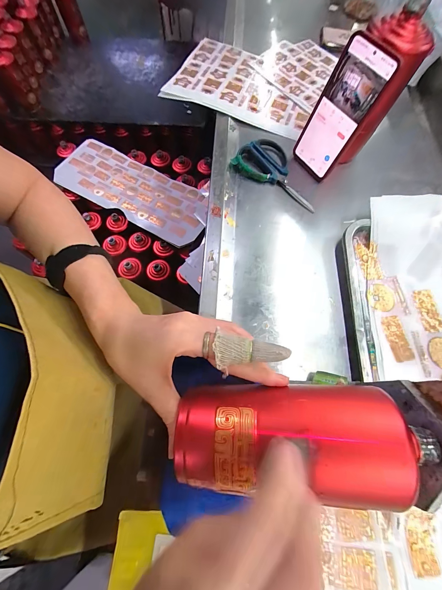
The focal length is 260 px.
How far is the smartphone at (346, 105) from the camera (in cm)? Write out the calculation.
Opposite edges: (379, 45), (302, 166)
Physical span parallel to the image plane ≈ 21.3 cm
Apparent span = √((379 - 302)² + (166 - 45)²) = 143 px
Distance from the camera = focal length × physical span / apparent span = 260 × 21.3 / 143 = 38.7 cm
